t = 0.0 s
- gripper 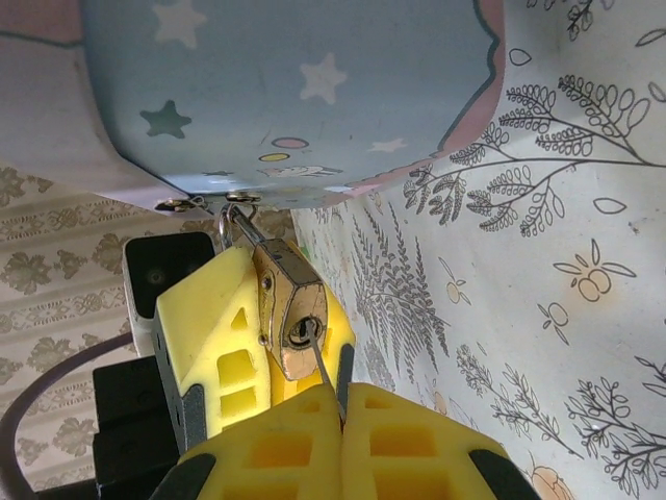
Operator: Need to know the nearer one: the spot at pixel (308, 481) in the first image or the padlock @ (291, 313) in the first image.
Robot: Comparing the spot at pixel (308, 481) in the first image with the padlock @ (291, 313) in the first image, the nearer to the camera is the spot at pixel (308, 481) in the first image.
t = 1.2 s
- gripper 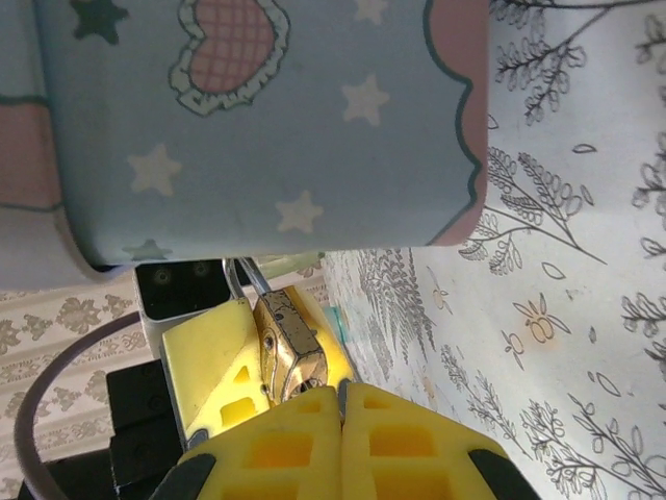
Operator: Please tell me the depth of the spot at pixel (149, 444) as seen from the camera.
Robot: The depth of the spot at pixel (149, 444) is 0.155 m.
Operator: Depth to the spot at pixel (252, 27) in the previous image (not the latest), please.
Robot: Looking through the camera, the spot at pixel (252, 27) in the previous image (not the latest) is about 0.057 m away.
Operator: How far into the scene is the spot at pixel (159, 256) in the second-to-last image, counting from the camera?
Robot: Looking through the camera, the spot at pixel (159, 256) in the second-to-last image is about 0.192 m away.
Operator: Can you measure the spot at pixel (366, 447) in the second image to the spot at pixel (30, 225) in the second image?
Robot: The estimated distance from the spot at pixel (30, 225) in the second image to the spot at pixel (366, 447) in the second image is 0.058 m.
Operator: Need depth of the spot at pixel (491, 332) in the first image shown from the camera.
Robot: The spot at pixel (491, 332) in the first image shown appears at a camera distance of 0.125 m.
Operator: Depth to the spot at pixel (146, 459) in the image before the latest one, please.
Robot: The spot at pixel (146, 459) in the image before the latest one sits 0.139 m from the camera.
